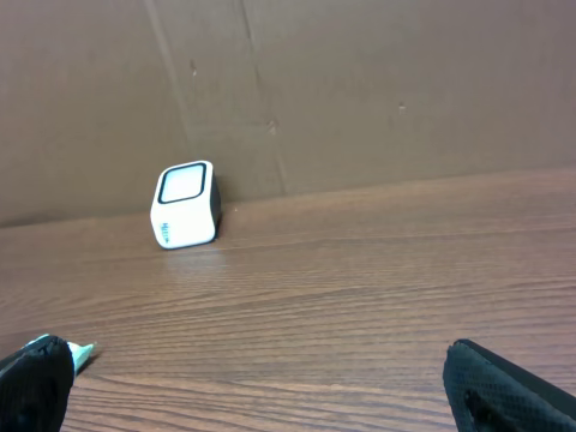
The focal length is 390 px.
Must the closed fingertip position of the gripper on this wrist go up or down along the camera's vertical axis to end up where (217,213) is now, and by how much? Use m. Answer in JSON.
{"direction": "up", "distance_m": 0.039}

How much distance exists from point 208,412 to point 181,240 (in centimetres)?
29.3

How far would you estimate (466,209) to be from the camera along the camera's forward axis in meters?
0.506

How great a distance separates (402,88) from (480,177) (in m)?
0.171

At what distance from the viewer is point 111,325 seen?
1.396ft

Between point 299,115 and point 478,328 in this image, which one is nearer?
point 478,328

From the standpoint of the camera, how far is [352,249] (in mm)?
476

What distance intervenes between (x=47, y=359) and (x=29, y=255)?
2.291 feet

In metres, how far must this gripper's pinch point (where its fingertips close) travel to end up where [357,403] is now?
0.226

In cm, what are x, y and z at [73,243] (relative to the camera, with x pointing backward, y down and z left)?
(-66.1, 4.8, 37.9)

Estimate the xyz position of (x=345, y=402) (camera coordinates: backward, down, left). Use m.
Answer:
(-0.291, 0.138, -0.042)

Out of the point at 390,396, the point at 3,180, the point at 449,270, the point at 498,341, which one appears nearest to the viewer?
the point at 390,396

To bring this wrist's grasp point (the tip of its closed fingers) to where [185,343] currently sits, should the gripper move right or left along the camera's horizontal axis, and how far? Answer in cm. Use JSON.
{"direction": "left", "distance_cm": 9.4}

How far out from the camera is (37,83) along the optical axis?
25.78 inches

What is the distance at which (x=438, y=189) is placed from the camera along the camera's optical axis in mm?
572

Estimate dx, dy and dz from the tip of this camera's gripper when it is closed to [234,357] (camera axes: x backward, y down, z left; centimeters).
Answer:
(-25.6, 9.3, 4.2)

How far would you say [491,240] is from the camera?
0.438m

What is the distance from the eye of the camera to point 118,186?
72.5 centimetres

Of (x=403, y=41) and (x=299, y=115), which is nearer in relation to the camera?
(x=403, y=41)

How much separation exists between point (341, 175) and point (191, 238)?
0.255 meters

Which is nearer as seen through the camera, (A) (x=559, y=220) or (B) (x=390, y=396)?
(B) (x=390, y=396)

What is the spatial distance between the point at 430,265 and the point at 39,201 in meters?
0.773

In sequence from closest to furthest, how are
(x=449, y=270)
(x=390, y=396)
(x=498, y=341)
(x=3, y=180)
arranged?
(x=390, y=396) → (x=498, y=341) → (x=449, y=270) → (x=3, y=180)

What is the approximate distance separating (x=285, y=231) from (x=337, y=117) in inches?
7.49

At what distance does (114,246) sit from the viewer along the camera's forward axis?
611 mm

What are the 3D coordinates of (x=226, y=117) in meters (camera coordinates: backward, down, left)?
(-0.617, -0.158, 0.099)

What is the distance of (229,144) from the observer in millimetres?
638
